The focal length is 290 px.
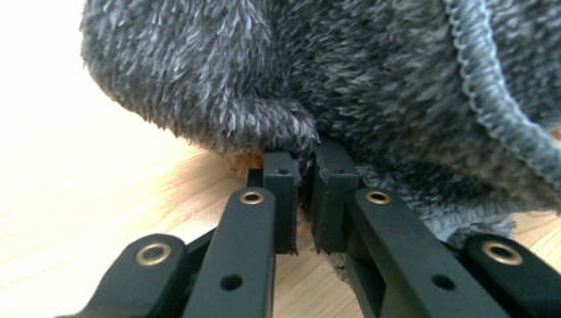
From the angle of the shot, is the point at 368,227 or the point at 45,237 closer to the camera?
the point at 368,227

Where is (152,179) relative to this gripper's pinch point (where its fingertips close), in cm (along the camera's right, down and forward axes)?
(-8.4, 1.7, 6.9)

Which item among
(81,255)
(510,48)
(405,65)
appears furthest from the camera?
(81,255)

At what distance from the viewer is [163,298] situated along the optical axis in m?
0.05

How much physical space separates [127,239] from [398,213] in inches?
5.61

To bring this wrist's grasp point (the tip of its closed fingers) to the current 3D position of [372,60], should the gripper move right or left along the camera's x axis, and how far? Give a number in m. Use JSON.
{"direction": "right", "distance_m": 0.022}

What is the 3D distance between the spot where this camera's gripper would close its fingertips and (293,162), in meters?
0.01

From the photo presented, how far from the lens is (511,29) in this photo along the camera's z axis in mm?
66

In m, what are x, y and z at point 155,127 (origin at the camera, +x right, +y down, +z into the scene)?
(-0.088, -0.022, 0.201)

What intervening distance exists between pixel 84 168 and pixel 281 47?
0.15m

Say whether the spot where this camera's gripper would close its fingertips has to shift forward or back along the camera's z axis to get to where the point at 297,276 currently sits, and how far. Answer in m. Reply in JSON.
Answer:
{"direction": "forward", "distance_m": 0.045}

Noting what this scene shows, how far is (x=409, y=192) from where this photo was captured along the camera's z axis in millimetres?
96

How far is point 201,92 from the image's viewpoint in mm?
89

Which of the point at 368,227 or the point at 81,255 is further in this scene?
the point at 81,255

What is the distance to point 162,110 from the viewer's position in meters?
0.09

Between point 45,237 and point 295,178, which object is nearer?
point 295,178

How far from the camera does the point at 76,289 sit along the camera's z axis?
13.6 cm

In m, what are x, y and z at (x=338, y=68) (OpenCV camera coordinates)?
(0.019, -0.030, 0.095)

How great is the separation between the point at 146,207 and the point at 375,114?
136 mm

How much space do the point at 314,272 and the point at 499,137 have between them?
0.374 feet

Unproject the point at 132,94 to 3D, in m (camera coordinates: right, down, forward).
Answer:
(-0.046, -0.020, 0.089)

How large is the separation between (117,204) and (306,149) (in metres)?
0.13

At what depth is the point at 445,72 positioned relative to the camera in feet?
0.23

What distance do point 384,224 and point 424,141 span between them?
0.03 metres

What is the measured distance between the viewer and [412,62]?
0.09m

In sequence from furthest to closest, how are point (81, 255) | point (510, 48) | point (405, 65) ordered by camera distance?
1. point (81, 255)
2. point (405, 65)
3. point (510, 48)

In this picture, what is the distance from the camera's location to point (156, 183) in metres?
0.18
